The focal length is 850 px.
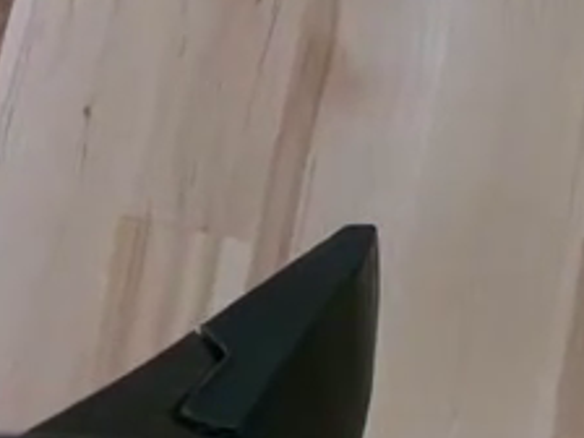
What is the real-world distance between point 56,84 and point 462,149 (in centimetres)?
12.4

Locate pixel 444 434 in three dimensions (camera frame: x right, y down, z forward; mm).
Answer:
(44, 61, 244)

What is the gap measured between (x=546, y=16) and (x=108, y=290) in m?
0.153

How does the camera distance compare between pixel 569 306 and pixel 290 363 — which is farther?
pixel 569 306

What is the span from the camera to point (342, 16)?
0.835ft

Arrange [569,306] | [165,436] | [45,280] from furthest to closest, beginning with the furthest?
[45,280] > [569,306] > [165,436]

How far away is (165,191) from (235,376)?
195 mm

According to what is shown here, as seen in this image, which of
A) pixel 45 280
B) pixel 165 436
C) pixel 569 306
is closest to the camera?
pixel 165 436

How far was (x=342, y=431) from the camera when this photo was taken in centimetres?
9.0

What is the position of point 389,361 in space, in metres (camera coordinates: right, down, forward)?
(0.029, 0.041, 0.248)

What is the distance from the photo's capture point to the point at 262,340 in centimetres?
7.6

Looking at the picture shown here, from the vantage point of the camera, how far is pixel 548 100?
24.3cm

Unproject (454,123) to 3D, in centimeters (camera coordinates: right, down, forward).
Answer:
(4.9, -2.8, 24.7)

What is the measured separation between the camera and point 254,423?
0.064 metres

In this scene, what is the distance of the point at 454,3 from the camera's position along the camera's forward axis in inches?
9.79

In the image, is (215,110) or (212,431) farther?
(215,110)

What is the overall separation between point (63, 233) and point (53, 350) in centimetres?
3.4

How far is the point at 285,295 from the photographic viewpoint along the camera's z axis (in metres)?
0.085

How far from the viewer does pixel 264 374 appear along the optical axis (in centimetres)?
7.0

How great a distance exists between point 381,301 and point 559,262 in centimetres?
5.3

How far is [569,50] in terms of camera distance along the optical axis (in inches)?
9.53

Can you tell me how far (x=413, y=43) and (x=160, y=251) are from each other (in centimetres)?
9.7
